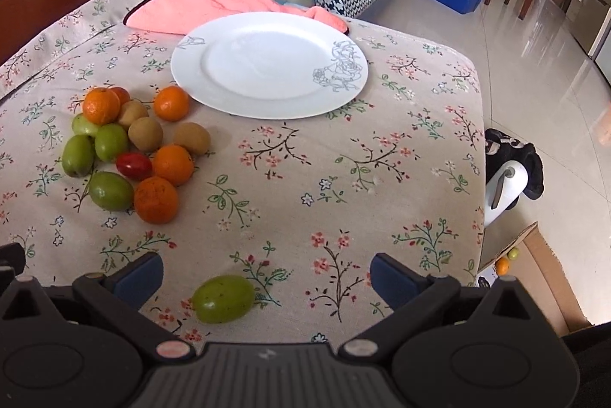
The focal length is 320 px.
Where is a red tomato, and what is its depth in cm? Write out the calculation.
Location: (133, 165)
Edges: (133, 179), (135, 152)
Size in the image = √((135 - 133)² + (179 - 152)²) = 27 px
Physical size ≈ 2.0 cm
Depth = focal length × physical size / size in the image = 320 × 2.0 / 27 = 23.7 cm
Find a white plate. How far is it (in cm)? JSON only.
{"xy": [255, 64], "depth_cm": 31.9}
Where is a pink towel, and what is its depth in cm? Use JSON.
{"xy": [176, 10], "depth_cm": 36.9}
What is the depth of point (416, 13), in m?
1.229
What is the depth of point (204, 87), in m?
0.283
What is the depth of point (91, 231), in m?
0.207
